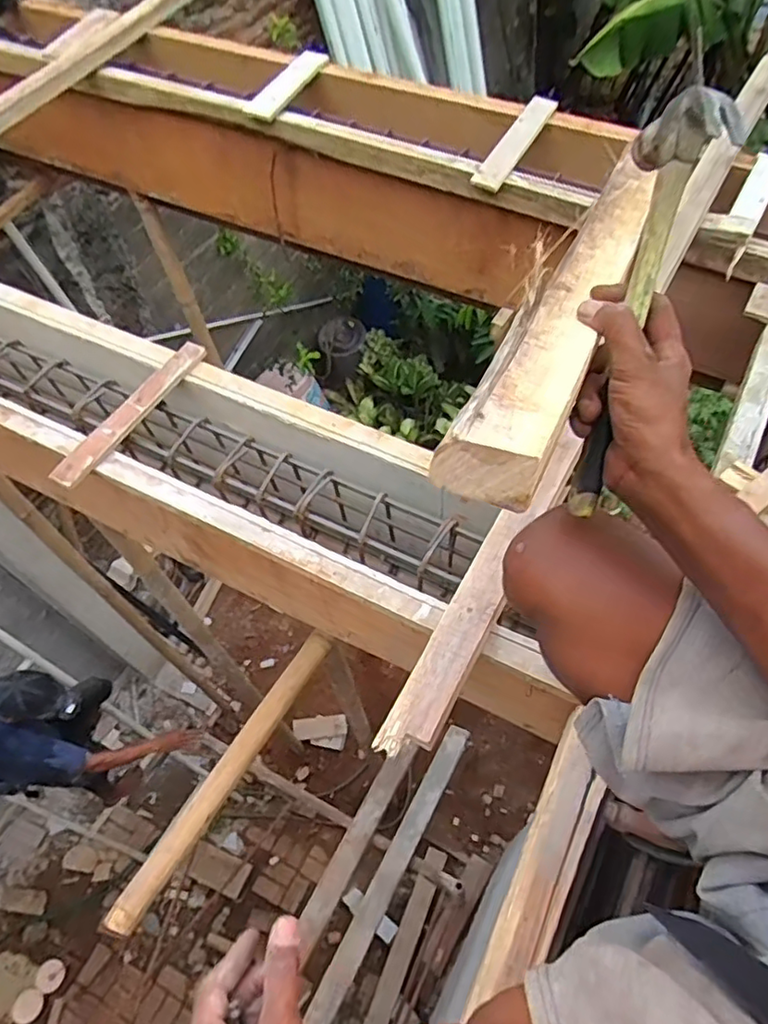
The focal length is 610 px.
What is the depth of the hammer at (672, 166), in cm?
43.1
